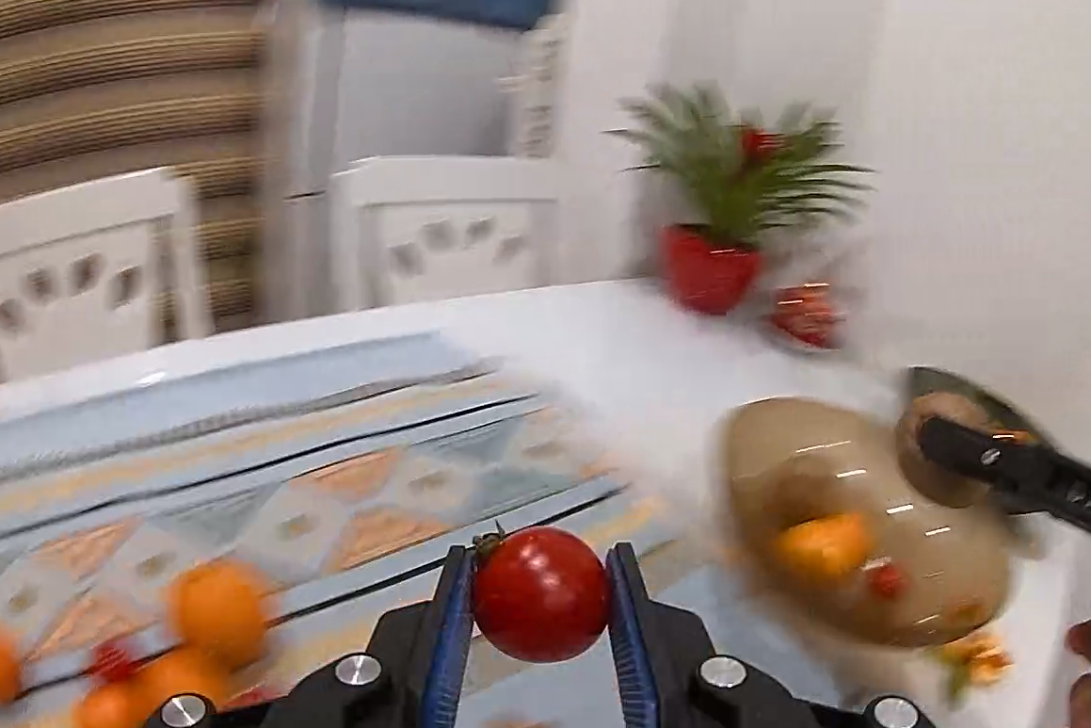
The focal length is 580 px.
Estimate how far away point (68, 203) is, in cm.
49.7
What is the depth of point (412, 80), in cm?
105.3
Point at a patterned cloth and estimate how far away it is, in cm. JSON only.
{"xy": [335, 468], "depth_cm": 40.0}
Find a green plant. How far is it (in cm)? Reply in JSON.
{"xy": [748, 179], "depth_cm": 72.1}
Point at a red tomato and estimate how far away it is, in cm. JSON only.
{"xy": [538, 583], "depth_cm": 10.5}
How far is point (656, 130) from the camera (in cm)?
77.1
